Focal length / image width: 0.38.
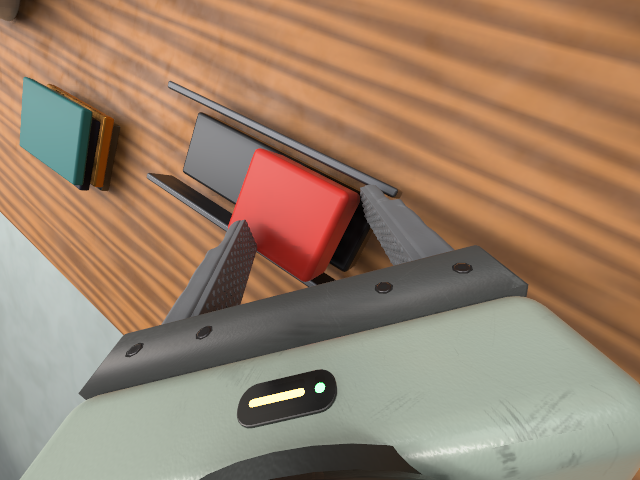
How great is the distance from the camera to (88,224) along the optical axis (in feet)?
1.397

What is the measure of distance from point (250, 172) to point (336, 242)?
0.080 metres

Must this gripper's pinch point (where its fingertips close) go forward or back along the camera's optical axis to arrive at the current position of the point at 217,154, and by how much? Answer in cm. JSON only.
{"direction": "forward", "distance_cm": 8.6}

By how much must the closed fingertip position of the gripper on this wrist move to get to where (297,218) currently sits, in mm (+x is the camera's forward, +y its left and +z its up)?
(-8, 6, -1)

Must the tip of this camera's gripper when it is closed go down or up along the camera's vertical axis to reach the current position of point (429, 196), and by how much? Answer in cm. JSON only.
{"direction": "up", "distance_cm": 2.1}

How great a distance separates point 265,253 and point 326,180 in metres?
0.069

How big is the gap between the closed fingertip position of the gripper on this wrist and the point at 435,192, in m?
0.113

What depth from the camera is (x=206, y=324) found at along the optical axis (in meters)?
0.074

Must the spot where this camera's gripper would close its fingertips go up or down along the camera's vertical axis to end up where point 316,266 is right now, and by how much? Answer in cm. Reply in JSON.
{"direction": "down", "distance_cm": 3.3}

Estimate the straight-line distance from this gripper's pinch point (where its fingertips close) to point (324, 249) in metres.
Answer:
0.027

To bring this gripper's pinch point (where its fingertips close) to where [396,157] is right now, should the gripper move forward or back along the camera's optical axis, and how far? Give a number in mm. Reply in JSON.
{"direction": "forward", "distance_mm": 40}

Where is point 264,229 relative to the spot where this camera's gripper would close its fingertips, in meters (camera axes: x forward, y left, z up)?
(0.004, 0.031, -0.008)

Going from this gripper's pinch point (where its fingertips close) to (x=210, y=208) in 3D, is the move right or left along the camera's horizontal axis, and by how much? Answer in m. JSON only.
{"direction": "left", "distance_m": 0.099}

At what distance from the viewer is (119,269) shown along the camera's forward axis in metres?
0.406

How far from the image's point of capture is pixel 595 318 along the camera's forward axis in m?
0.185

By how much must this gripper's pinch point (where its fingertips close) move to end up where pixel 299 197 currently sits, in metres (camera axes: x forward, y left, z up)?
(-0.011, 0.004, 0.013)

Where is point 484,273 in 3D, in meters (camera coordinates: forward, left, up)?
(0.064, -0.040, -0.008)

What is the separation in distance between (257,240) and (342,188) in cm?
7.3

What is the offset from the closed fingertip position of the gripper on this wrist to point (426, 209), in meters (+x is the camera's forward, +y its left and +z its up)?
(0.036, -0.100, 0.011)

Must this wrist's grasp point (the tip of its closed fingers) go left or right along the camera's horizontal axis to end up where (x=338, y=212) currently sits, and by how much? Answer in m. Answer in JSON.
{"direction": "right", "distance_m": 0.021}
